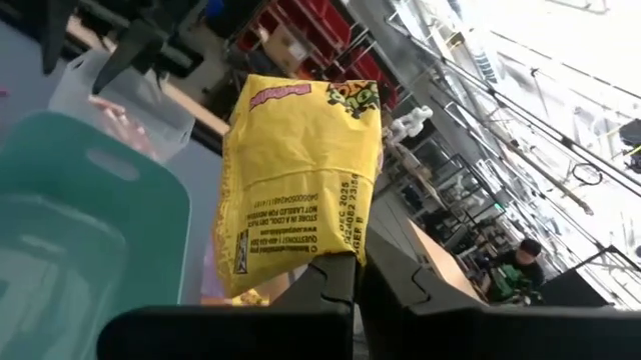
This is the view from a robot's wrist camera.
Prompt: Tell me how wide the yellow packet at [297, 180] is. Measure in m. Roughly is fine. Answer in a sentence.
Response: A grasp on the yellow packet at [297, 180] requires a jaw opening of about 0.05 m.

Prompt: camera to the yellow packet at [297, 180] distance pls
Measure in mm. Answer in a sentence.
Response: In this image, the depth of the yellow packet at [297, 180] is roughly 93 mm.

